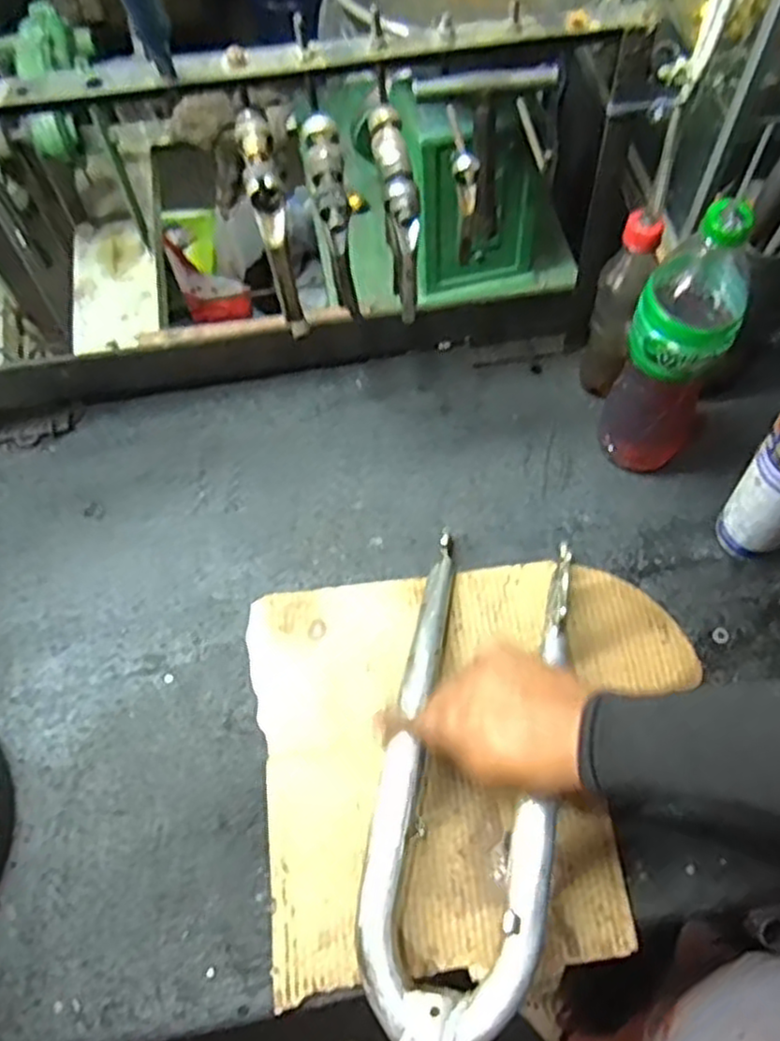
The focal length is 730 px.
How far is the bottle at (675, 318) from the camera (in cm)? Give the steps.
Opposite edges: (741, 198), (621, 469)
Actual span ≈ 24.6 cm
Apparent span = √((741 − 621)² + (469 − 198)²) = 296 px
Distance from the camera = focal length × actual span ÷ apparent span = 730 × 24.6 ÷ 296 = 60.7 cm
